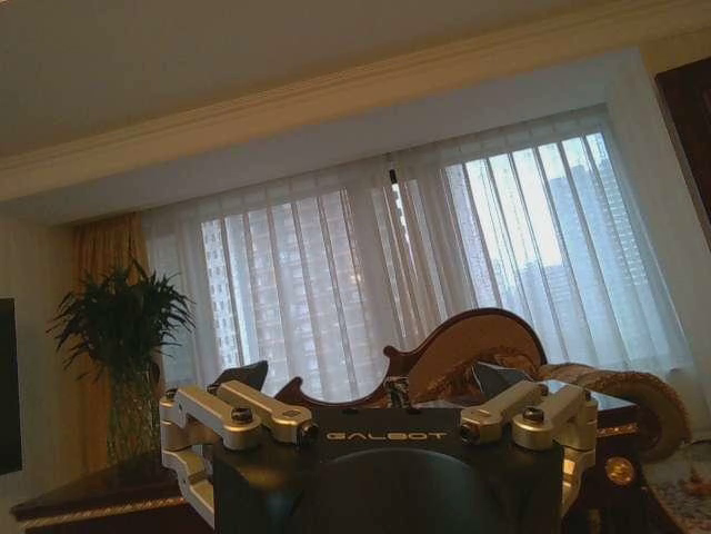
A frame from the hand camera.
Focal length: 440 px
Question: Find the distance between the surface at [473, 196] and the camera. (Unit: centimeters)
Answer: 315.3 centimeters

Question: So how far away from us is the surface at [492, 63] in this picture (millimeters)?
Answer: 2284 millimeters

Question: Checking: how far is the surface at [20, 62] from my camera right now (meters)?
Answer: 1.877 meters

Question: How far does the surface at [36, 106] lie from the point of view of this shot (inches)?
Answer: 85.5 inches

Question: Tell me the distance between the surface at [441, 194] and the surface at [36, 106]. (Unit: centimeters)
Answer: 249.2 centimeters

